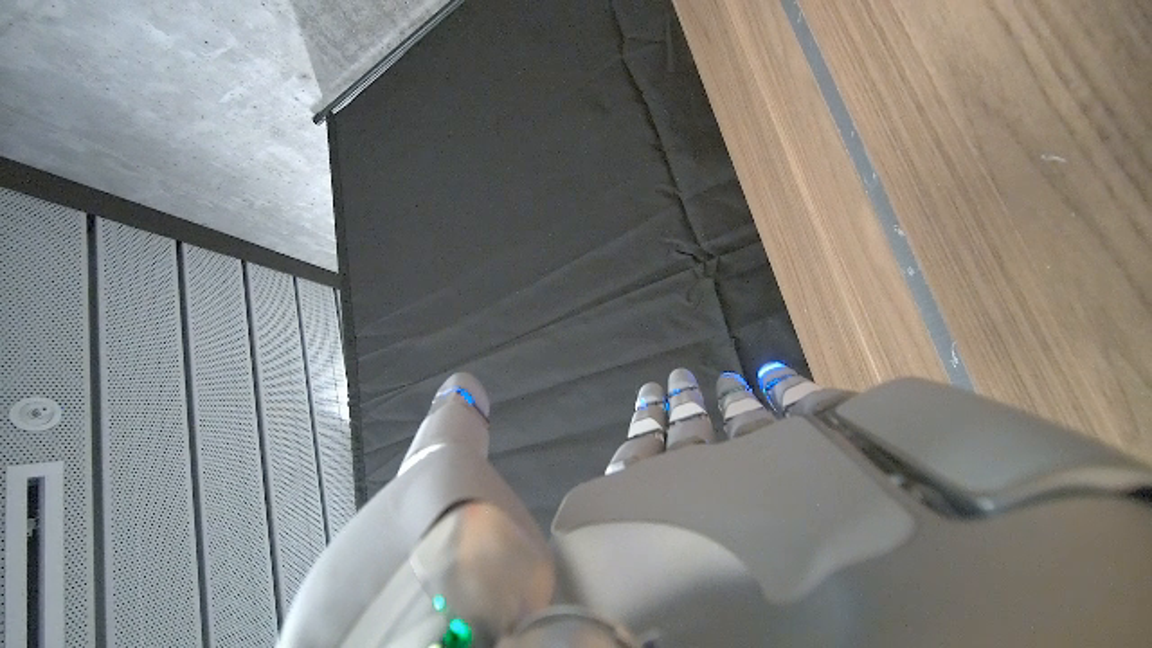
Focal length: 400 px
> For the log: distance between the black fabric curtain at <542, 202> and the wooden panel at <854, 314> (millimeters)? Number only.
574
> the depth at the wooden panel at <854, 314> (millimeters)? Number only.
323
